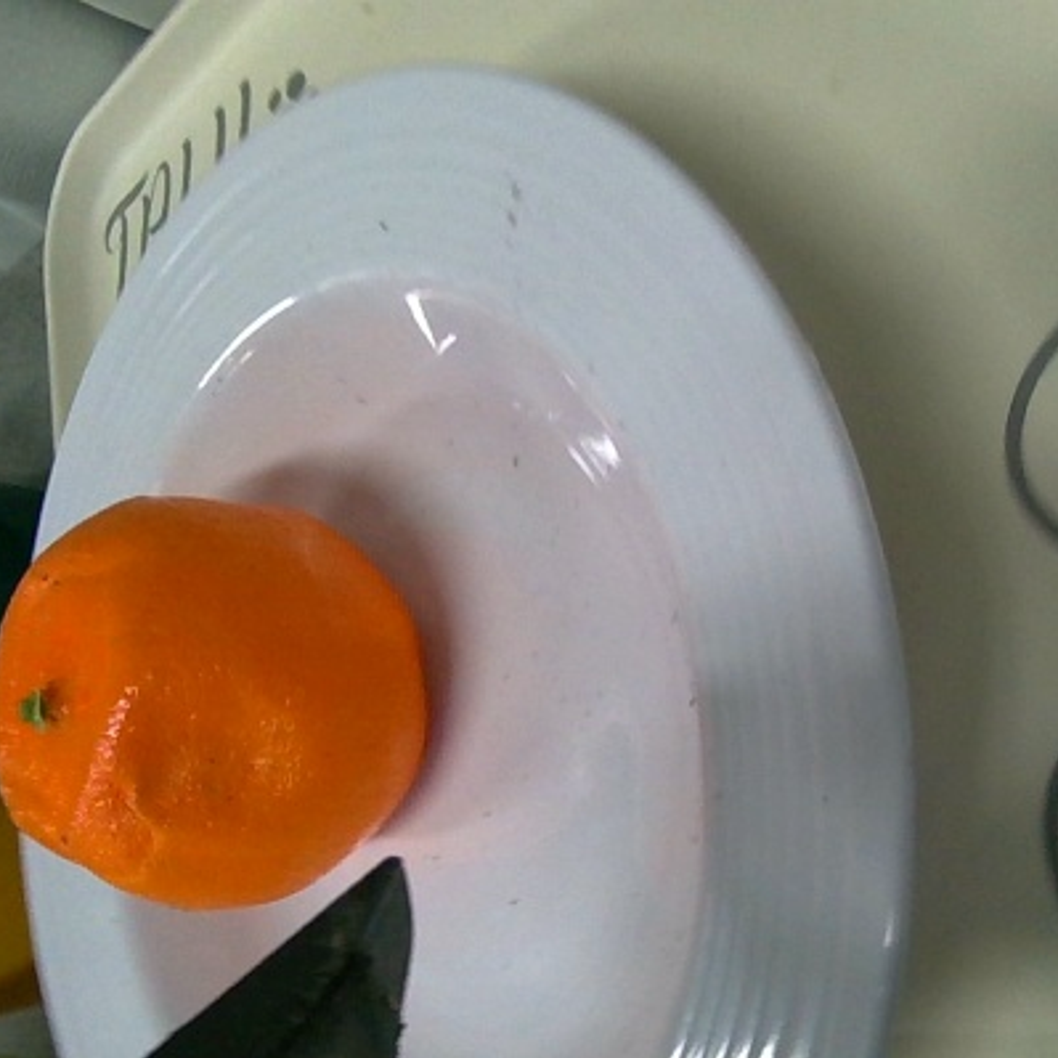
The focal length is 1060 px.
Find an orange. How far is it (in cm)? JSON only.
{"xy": [213, 696], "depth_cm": 15.4}
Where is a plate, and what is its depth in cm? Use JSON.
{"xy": [441, 319], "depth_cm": 17.0}
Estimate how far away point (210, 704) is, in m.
0.153
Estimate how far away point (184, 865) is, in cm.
15.5
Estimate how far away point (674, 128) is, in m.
0.160
